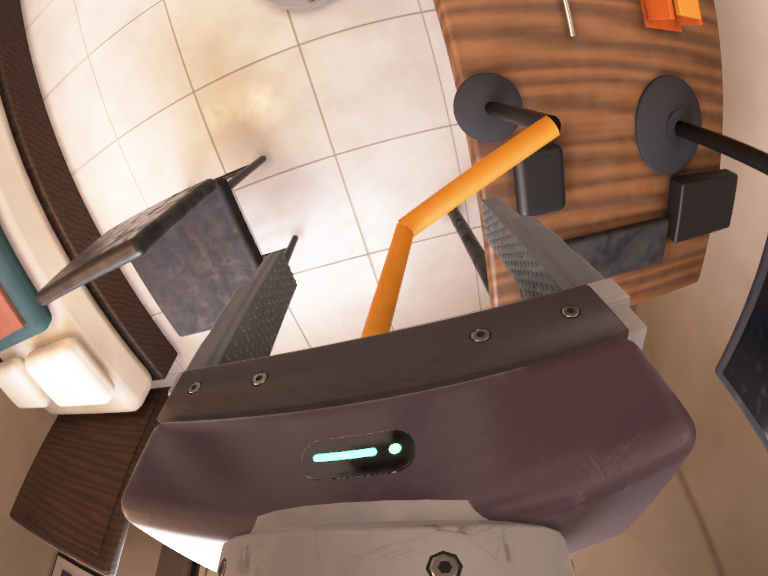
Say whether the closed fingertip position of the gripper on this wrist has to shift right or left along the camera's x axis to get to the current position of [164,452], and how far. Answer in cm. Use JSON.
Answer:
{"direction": "left", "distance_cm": 4.8}

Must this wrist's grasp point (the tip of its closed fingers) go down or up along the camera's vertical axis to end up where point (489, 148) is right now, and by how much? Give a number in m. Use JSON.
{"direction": "up", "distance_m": 0.212}

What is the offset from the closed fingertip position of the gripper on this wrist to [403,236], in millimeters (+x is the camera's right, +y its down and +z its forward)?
(20, -28, 160)

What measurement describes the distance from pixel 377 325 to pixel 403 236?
11.7 cm

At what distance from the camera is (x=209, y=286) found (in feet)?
3.112

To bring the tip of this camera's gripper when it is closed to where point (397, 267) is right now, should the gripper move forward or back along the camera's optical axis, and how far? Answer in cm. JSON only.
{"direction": "forward", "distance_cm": 12.9}

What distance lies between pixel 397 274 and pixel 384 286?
0.021m

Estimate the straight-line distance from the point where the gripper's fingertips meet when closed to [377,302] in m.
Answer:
0.104

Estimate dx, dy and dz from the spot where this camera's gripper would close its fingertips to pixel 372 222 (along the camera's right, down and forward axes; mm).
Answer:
(-47, -244, 1204)

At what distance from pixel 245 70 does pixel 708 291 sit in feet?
6.871

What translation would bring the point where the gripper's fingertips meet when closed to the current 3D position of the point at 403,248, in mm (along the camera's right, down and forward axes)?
(19, -15, 149)

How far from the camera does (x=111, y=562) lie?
0.749 m

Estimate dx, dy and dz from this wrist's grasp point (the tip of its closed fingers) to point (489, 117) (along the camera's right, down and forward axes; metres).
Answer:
(0.169, -0.249, 0.300)

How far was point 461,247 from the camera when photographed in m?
1.465

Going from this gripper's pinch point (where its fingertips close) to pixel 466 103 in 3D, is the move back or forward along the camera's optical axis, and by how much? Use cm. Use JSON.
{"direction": "forward", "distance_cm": 29.1}

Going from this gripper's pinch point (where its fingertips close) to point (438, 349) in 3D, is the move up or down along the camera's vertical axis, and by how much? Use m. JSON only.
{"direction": "down", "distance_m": 0.037}

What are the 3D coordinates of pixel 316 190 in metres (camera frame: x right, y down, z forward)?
(-0.267, -0.385, 1.301)

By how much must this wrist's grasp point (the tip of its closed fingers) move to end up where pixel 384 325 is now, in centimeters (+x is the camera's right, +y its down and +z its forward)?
(0.0, 5.4, 8.4)

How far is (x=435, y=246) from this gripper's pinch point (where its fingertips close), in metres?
1.303

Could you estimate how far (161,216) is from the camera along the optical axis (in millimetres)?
548
